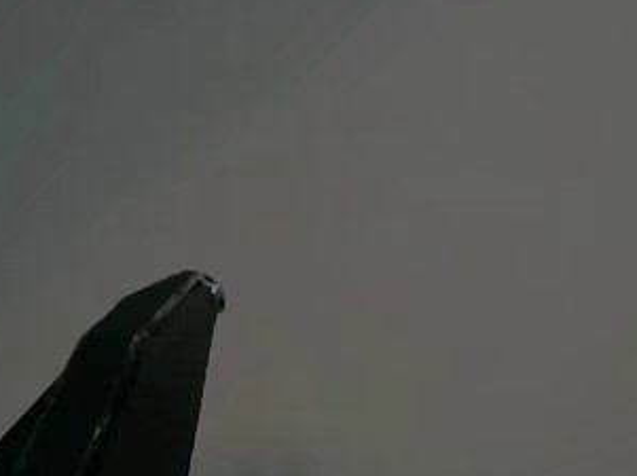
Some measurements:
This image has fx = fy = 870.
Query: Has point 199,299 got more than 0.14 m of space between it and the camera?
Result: no
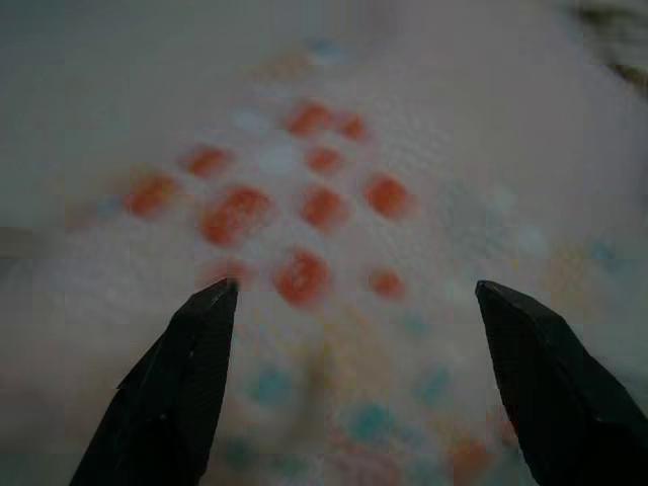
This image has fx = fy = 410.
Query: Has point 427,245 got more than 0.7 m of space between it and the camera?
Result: no
